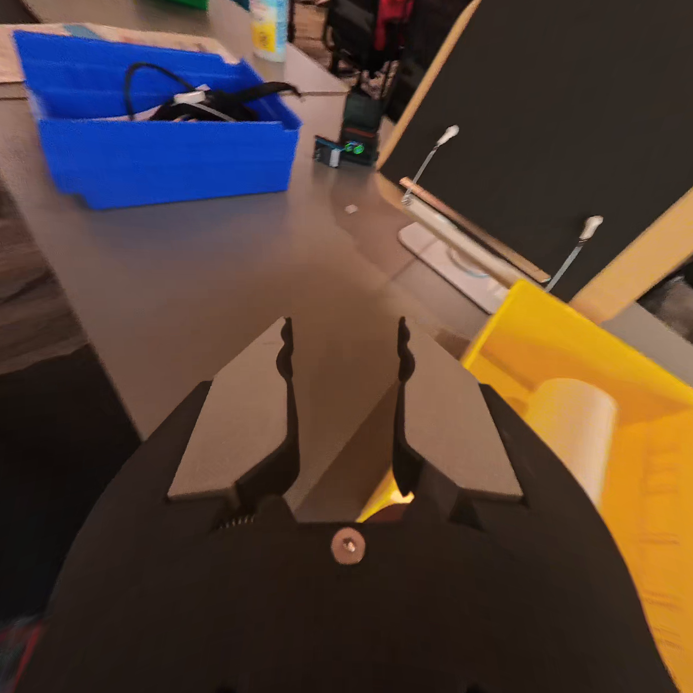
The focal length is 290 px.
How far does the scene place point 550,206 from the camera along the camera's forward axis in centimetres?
32.1

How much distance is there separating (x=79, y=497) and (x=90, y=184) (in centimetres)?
34.3

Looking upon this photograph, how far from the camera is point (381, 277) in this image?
420mm

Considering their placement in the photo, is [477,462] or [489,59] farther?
[489,59]

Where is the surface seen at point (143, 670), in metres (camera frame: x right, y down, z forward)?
(-0.026, 0.042, 0.038)

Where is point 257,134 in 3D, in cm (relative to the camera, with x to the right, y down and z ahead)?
(-11.4, -27.3, 37.5)

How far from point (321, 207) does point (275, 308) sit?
22.9cm

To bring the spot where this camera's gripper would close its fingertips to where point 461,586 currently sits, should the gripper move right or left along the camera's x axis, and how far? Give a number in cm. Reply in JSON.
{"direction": "right", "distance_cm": 1.8}

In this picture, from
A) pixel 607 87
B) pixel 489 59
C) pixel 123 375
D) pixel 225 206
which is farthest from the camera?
pixel 225 206

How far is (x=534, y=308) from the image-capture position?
320mm

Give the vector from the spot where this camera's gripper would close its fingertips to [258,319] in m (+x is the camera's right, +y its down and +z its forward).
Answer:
(-0.100, -0.017, 0.181)

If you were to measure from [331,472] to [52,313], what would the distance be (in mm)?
1303

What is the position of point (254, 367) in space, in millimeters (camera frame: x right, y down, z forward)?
(-31, 7, 97)

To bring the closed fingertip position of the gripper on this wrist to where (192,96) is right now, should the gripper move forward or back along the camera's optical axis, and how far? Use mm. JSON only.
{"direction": "forward", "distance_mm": 268}

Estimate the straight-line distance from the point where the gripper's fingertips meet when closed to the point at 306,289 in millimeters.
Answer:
236

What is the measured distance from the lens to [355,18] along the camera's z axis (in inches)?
76.98

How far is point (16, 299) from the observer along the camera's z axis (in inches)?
40.40

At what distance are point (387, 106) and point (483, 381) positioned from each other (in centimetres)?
191.6

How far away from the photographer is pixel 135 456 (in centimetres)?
6.9

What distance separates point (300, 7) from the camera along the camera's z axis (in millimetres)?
3978

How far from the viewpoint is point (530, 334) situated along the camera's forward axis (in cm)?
33.7

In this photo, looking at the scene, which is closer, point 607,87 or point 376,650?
point 376,650

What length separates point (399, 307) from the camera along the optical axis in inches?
15.62

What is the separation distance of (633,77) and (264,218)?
429mm

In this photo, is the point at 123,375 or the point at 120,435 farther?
the point at 120,435

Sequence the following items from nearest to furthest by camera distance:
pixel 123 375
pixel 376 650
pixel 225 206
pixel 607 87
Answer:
pixel 376 650, pixel 123 375, pixel 607 87, pixel 225 206

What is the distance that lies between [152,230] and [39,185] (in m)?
0.15
